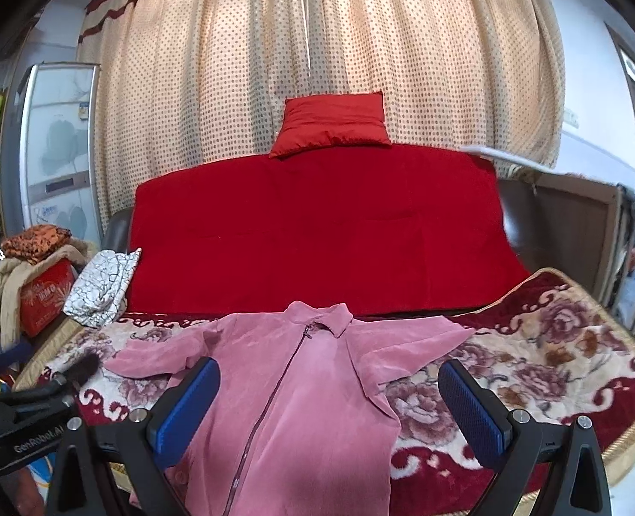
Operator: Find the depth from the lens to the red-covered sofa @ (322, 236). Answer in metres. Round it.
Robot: 0.78
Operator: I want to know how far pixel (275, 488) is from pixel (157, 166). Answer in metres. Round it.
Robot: 1.37
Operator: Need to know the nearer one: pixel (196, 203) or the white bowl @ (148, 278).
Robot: not in the image
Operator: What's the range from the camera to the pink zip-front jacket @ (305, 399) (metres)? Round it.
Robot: 0.37
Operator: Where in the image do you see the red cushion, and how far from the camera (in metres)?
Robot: (335, 125), 0.87 m
